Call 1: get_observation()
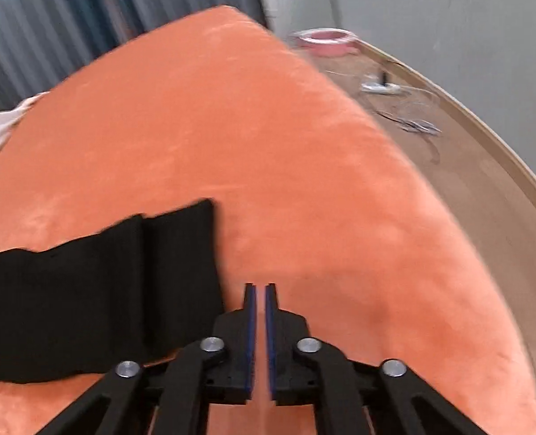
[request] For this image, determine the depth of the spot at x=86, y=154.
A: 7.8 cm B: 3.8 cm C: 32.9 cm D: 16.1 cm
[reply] C
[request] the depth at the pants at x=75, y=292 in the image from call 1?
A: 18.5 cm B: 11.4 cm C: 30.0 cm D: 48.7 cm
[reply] A
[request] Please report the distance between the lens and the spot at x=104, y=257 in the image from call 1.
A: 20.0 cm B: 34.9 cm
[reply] A
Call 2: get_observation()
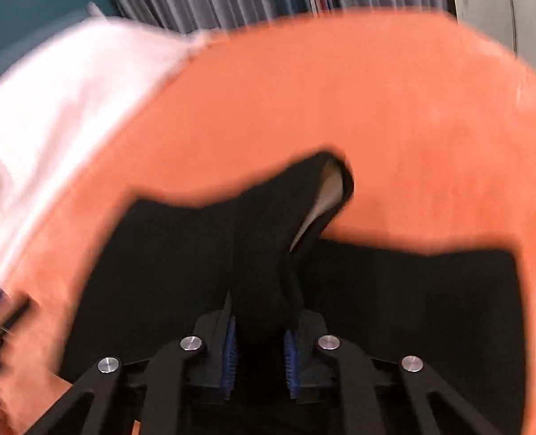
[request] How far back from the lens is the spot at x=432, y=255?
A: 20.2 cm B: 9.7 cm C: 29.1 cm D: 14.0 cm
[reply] A
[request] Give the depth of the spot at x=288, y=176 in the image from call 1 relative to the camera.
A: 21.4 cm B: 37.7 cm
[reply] A
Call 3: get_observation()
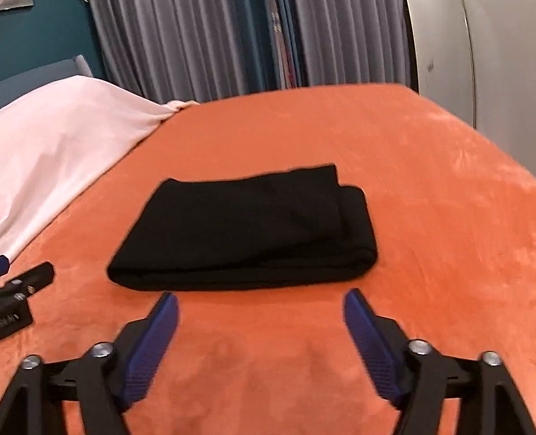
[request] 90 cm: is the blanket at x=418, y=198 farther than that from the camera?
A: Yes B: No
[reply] B
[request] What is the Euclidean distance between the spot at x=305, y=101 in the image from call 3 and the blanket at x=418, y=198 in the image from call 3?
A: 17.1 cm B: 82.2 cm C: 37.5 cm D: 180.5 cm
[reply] B
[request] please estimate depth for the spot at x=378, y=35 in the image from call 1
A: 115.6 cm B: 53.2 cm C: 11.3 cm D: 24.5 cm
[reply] A
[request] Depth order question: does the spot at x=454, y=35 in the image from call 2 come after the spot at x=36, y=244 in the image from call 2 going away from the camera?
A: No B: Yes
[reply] B
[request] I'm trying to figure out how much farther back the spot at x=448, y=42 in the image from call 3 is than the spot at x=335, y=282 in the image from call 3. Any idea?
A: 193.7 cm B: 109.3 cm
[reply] B
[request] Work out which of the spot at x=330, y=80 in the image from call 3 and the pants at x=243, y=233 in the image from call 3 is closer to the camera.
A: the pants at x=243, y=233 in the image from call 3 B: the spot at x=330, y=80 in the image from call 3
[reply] A
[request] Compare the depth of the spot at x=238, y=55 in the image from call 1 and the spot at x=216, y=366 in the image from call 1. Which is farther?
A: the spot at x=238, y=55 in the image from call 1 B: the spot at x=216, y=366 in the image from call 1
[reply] A
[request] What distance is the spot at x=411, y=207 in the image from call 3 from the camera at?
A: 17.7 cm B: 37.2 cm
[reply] B
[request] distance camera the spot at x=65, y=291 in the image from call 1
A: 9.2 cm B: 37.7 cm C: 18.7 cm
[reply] C
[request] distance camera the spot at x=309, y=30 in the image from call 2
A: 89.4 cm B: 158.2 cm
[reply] A
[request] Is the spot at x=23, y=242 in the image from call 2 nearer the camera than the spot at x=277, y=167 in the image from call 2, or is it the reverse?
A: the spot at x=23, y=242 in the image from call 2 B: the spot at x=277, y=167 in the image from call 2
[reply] B
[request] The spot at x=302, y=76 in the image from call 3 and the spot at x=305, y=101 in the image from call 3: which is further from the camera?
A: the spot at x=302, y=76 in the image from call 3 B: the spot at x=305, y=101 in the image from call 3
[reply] A
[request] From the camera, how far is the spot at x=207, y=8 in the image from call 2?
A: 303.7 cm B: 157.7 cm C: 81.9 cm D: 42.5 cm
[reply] B
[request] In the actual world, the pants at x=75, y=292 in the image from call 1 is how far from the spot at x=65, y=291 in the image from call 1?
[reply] 1.5 cm.
